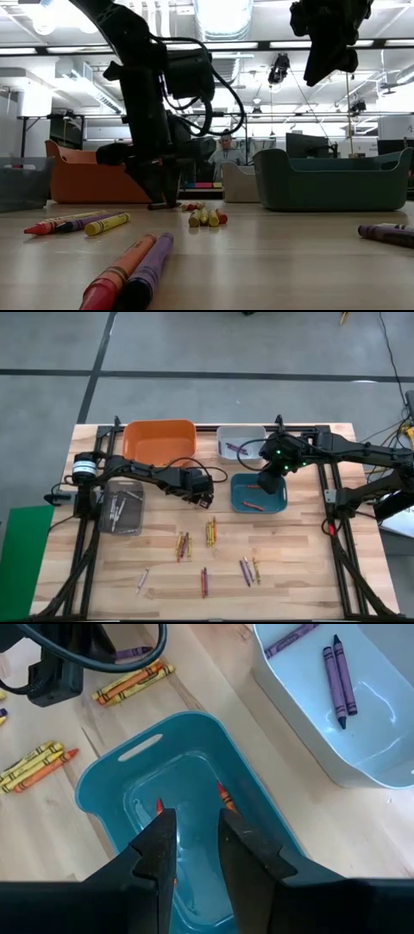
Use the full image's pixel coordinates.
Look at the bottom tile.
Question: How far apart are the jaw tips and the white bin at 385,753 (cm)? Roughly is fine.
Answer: 27 cm.

